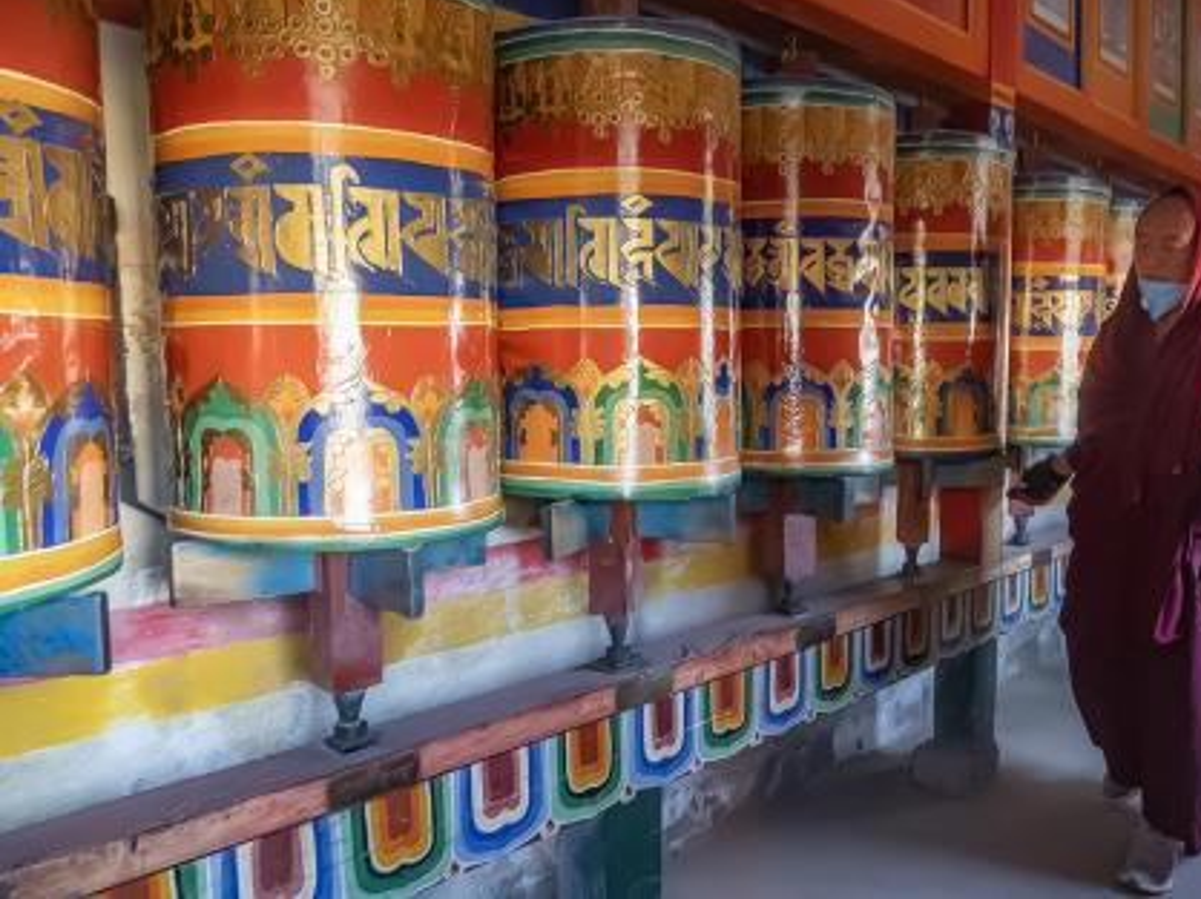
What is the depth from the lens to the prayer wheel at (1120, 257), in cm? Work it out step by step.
Opposite edges: (1130, 196), (1104, 318)
Actual span parallel to the image plane: about 28.4 cm
Span in the image = sqrt((1130 - 1104)^2 + (318 - 196)^2) = 125 px
Focal length: about 1070 px
Distance = focal length * actual span / span in the image = 1070 * 28.4 / 125 = 243.1 cm
